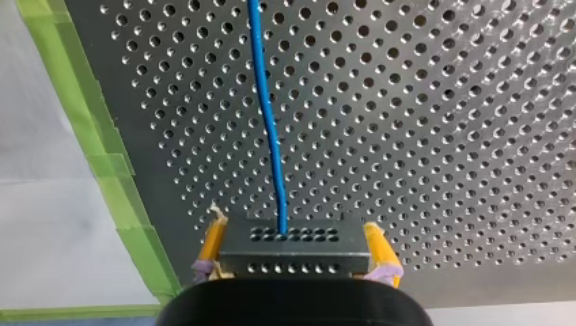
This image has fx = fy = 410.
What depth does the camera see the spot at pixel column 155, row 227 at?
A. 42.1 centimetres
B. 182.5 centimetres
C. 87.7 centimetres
A. 42.1 centimetres
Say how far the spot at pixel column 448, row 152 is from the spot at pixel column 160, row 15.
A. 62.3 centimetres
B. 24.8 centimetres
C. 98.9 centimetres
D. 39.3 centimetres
B. 24.8 centimetres
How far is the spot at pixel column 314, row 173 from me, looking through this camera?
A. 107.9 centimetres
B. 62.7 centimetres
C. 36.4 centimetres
C. 36.4 centimetres
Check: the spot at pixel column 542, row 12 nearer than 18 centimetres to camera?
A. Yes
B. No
B. No
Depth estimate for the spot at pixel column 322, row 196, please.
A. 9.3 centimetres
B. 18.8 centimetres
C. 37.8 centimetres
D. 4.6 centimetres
C. 37.8 centimetres
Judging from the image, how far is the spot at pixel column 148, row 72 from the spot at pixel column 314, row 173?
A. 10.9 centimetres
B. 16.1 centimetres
B. 16.1 centimetres
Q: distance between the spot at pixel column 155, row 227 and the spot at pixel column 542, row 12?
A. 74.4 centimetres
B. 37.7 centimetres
B. 37.7 centimetres
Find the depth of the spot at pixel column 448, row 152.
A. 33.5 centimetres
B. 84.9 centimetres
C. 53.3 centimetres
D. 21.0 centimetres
A. 33.5 centimetres
